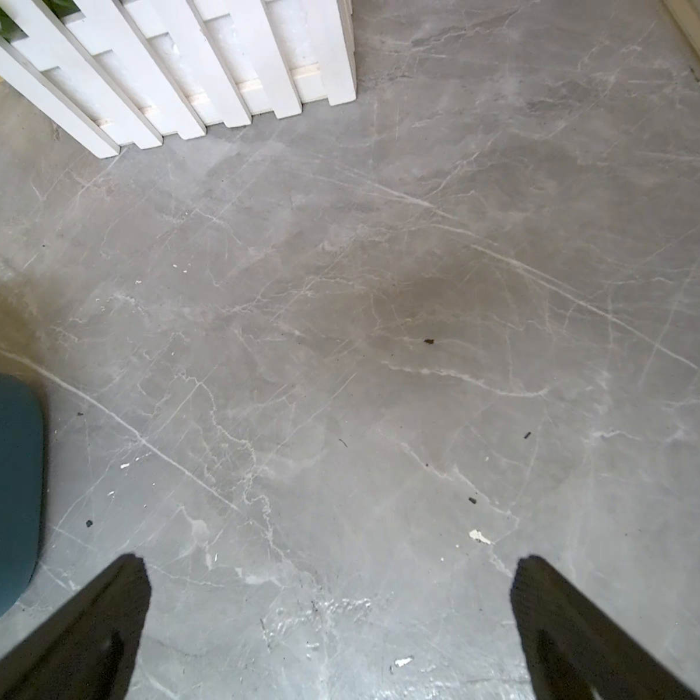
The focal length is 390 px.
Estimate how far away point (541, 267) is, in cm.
21.6
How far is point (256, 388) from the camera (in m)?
0.24
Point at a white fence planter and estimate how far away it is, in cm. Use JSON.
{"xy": [137, 71], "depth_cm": 23.8}
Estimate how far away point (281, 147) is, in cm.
27.1
